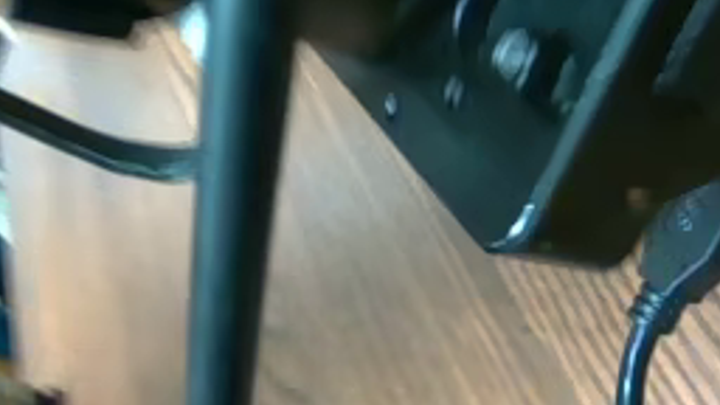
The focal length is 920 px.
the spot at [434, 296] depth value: 0.283 m
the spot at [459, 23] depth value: 0.100 m
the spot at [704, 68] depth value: 0.082 m
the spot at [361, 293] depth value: 0.312 m
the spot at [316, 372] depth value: 0.323 m
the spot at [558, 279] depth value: 0.248 m
